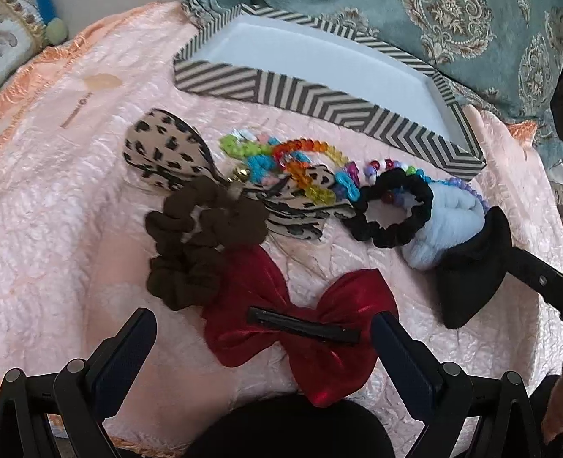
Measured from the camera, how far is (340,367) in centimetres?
11.5

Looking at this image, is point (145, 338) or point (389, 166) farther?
point (389, 166)

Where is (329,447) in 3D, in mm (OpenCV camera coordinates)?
(28, 113, 99)

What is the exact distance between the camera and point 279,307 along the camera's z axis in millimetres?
123

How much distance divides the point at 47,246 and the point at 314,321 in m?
0.163

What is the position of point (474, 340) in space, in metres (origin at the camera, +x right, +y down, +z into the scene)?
(0.152, 0.082, 0.147)

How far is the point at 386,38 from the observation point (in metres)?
0.338

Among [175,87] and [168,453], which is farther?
[175,87]

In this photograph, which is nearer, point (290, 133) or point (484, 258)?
point (484, 258)

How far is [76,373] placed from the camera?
5.2 centimetres

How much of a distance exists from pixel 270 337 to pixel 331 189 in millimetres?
95

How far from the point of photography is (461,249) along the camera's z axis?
140mm

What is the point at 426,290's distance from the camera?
0.159 meters

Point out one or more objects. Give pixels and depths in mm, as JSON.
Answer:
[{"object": "red bow", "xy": [308, 347], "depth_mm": 117}, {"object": "leopard bow", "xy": [165, 152], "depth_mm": 130}, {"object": "brown scrunchie", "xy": [199, 241], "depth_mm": 120}, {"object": "black scrunchie", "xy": [393, 216], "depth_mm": 186}]

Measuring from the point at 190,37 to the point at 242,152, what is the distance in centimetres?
27.4

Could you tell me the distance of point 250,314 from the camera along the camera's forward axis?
0.377 feet

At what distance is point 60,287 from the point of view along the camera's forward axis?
108mm

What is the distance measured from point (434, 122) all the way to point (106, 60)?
445 millimetres
